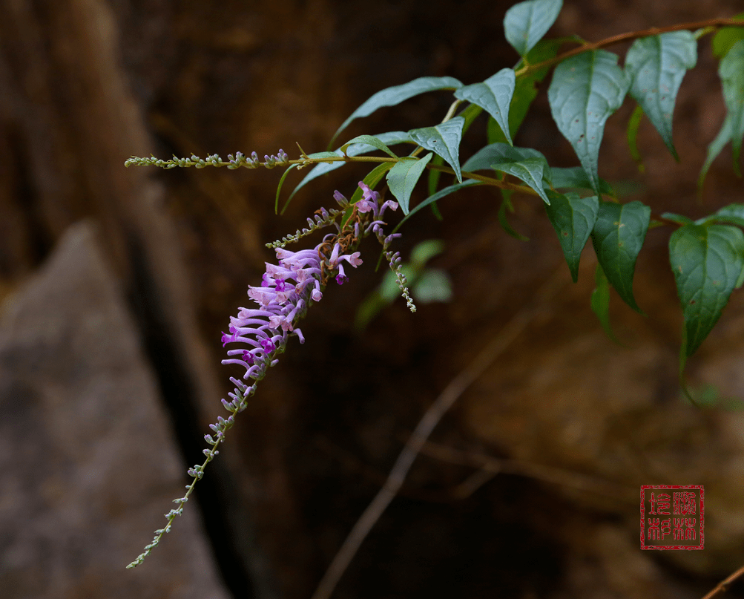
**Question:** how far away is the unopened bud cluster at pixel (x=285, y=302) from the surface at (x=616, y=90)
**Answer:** Around 5.2 in.

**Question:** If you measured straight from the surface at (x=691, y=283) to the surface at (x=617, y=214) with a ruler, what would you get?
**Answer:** Around 1.3 in.

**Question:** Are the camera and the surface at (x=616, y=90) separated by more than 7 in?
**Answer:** Yes.

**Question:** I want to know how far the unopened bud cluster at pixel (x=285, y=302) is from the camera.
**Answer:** Around 8.2 in.

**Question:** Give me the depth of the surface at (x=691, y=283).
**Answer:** Around 8.8 in.

